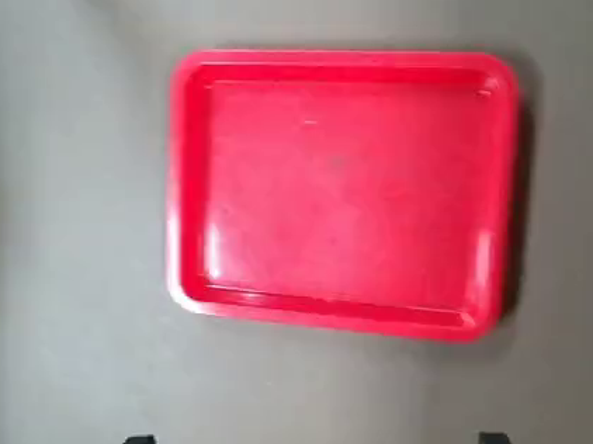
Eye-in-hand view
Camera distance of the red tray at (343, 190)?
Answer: approx. 546 mm
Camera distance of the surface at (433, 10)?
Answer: approx. 511 mm
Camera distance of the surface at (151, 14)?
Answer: approx. 593 mm
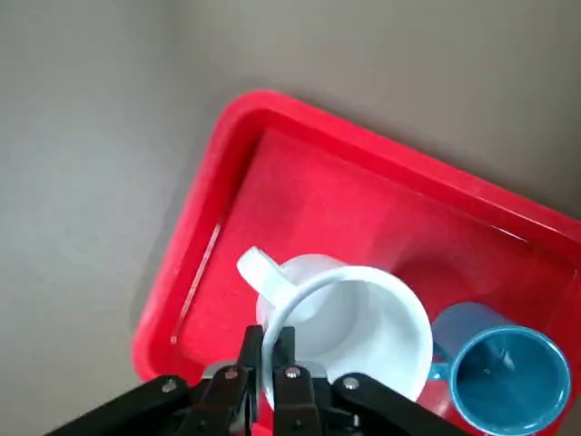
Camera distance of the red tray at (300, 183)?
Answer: approx. 290 mm
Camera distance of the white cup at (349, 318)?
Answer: approx. 197 mm
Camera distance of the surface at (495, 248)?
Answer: approx. 283 mm
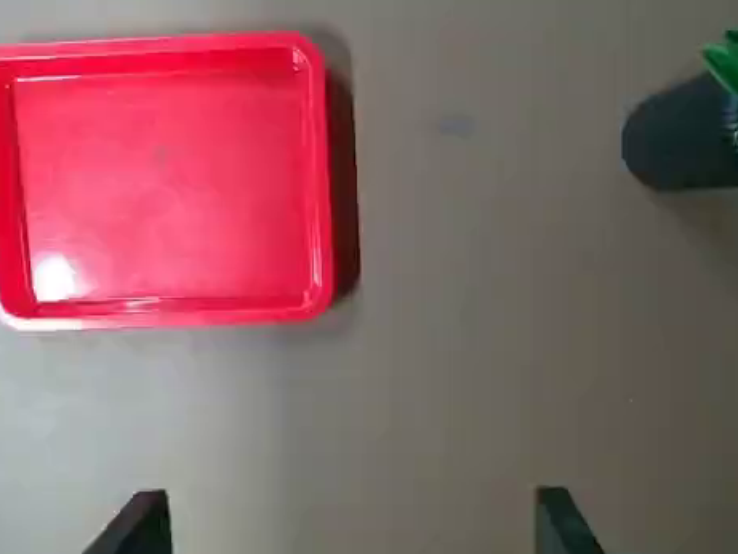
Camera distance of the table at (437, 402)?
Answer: approx. 618 mm
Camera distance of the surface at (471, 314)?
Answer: approx. 606 mm
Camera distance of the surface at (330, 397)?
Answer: approx. 622 mm
